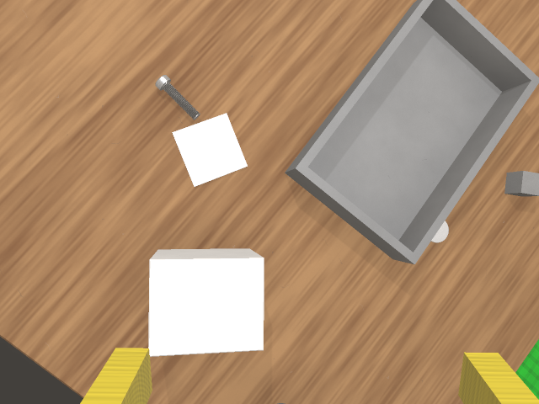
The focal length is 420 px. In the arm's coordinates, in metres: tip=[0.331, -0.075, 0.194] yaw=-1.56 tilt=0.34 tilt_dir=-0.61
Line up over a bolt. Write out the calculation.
Bolt: at (176, 96)
Going straight down, the gripper lands at: (246, 288)
Offset right in the image ≈ -0.049 m
Offset up in the image ≈ 0.147 m
Image right, in the arm's axes = (cos(yaw), sin(yaw)) = (cos(-1.56), sin(-1.56)) = (0.011, -1.000)
Image up, in the arm's axes = (-sin(yaw), cos(yaw)) = (1.000, 0.011)
Move = offset right × image right + offset up × image up = -0.049 × (0.011, -1.000) + 0.147 × (1.000, 0.011) = (0.146, 0.051) m
Goal = tip + move = (0.331, -0.075) + (0.146, 0.051) = (0.477, -0.024) m
Distance to move = √(0.146² + 0.051²) = 0.155 m
Already lined up (within 0.02 m)? 0.155 ≥ 0.02, so no
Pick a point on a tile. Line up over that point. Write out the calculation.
Tile: at (210, 149)
Going straight down, the gripper lands at: (246, 288)
Offset right in the image ≈ -0.022 m
Offset up in the image ≈ 0.105 m
Image right, in the arm's axes = (cos(yaw), sin(yaw)) = (cos(-1.56), sin(-1.56)) = (0.011, -1.000)
Image up, in the arm's axes = (-sin(yaw), cos(yaw)) = (1.000, 0.011)
Move = offset right × image right + offset up × image up = -0.022 × (0.011, -1.000) + 0.105 × (1.000, 0.011) = (0.105, 0.023) m
Goal = tip + move = (0.331, -0.075) + (0.105, 0.023) = (0.436, -0.052) m
Distance to move = √(0.105² + 0.023²) = 0.107 m
Already lined up (within 0.02 m)? 0.107 ≥ 0.02, so no
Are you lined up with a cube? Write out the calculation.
Cube: at (522, 183)
Going straight down, the gripper lands at: (246, 288)
Offset right in the image ≈ 0.264 m
Offset up in the image ≈ 0.079 m
Image right, in the arm's axes = (cos(yaw), sin(yaw)) = (cos(-1.56), sin(-1.56)) = (0.011, -1.000)
Image up, in the arm's axes = (-sin(yaw), cos(yaw)) = (1.000, 0.011)
Move = offset right × image right + offset up × image up = 0.264 × (0.011, -1.000) + 0.079 × (1.000, 0.011) = (0.082, -0.263) m
Goal = tip + move = (0.331, -0.075) + (0.082, -0.263) = (0.413, -0.338) m
Distance to move = √(0.082² + (-0.263)²) = 0.275 m
Lined up (within 0.02 m)? 0.275 ≥ 0.02, so no
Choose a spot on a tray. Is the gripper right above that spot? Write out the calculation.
Tray: at (415, 127)
Going straight down, the gripper lands at: (246, 288)
Offset right in the image ≈ 0.166 m
Offset up in the image ≈ 0.131 m
Image right, in the arm's axes = (cos(yaw), sin(yaw)) = (cos(-1.56), sin(-1.56)) = (0.011, -1.000)
Image up, in the arm's axes = (-sin(yaw), cos(yaw)) = (1.000, 0.011)
Move = offset right × image right + offset up × image up = 0.166 × (0.011, -1.000) + 0.131 × (1.000, 0.011) = (0.133, -0.165) m
Goal = tip + move = (0.331, -0.075) + (0.133, -0.165) = (0.464, -0.240) m
Distance to move = √(0.133² + (-0.165)²) = 0.212 m
Lined up (within 0.02 m)? 0.212 ≥ 0.02, so no
